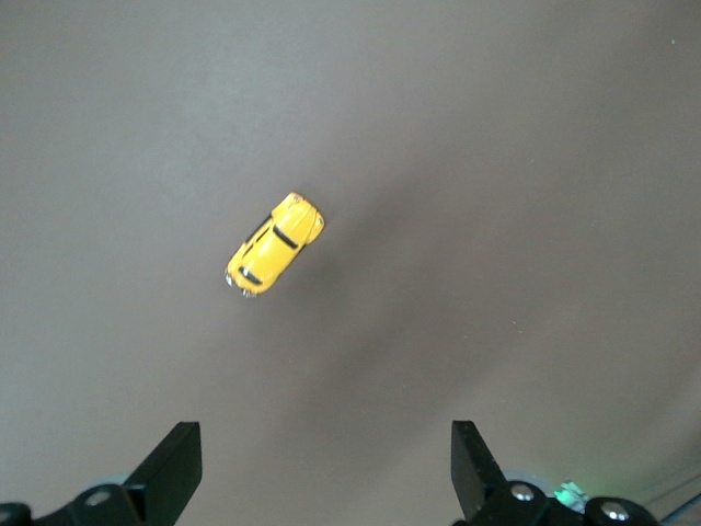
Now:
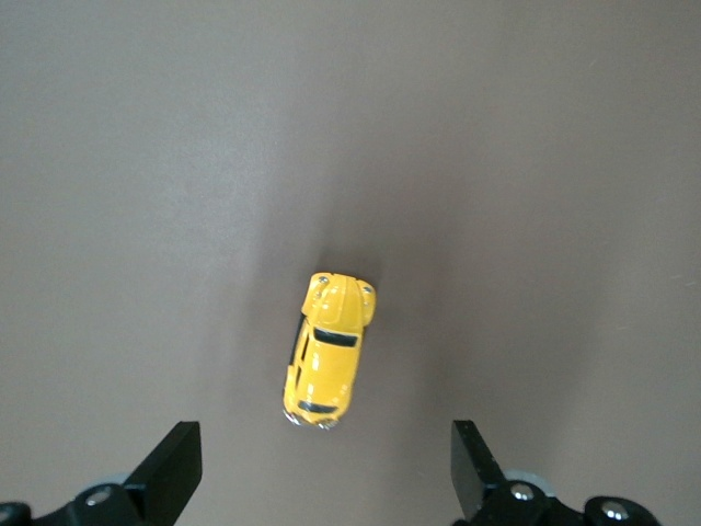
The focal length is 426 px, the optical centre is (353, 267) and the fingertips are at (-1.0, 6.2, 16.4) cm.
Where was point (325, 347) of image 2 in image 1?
[275, 241]
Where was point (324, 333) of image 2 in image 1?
[279, 232]
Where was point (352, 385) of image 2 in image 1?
[278, 274]
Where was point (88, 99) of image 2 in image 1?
out of view
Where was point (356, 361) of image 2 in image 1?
[290, 260]
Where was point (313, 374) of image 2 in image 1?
[258, 254]
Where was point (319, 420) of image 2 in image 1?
[245, 288]
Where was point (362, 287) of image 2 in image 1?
[317, 217]
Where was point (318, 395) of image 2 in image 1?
[254, 269]
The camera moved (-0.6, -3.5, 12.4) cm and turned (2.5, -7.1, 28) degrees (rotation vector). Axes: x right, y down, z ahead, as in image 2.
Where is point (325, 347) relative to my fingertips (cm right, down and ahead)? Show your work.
In image 1: (275, 241)
Lens distortion: small
Without the rotation = (275, 241) rotated by (-2.5, 7.1, -28) degrees = (328, 286)
Disparity in y = 286 - 347 = -61 px
Pixels from centre = 286 - 267 = 19 px
Depth = (focal length * move down - pixels from centre * move ahead) / disparity = (426 * (-3.5) - 19 * 12.4) / (-61) = (-1491 - 235.6) / (-61) = -1726.6 / (-61) = 28.3 cm
Right of the camera = (x - centre x) * depth / focal length = (325 - 353) * 28.3 / 426 = -1.9 cm
Down from the camera = (y - centre y) * depth / focal length = (347 - 267) * 28.3 / 426 = 5.3 cm
Offset = (right, down, depth) - fingertips = (-1.9, 5.3, 28.3) - (-1.0, 6.2, 16.4) = (-0.9, -0.9, 11.9) cm
Would closing now pinch that exact spot? no
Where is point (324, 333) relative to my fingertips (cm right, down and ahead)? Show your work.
In image 1: (279, 232)
Lens distortion: small
Without the rotation = (279, 232) rotated by (-2.5, 7.1, -28) degrees = (327, 276)
Disparity in y = 276 - 333 = -57 px
Pixels from centre = 276 - 267 = 9 px
Depth = (focal length * move down - pixels from centre * move ahead) / disparity = (426 * (-3.5) - 9 * 12.4) / (-57) = (-1491 - 111.6) / (-57) = -1602.6 / (-57) = 28.1 cm
Right of the camera = (x - centre x) * depth / focal length = (324 - 353) * 28.1 / 426 = -1.9 cm
Down from the camera = (y - centre y) * depth / focal length = (333 - 267) * 28.1 / 426 = 4.4 cm
Offset = (right, down, depth) - fingertips = (-1.9, 4.4, 28.1) - (-1.0, 6.2, 16.4) = (-0.9, -1.8, 11.7) cm
Would closing now pinch that exact spot? no
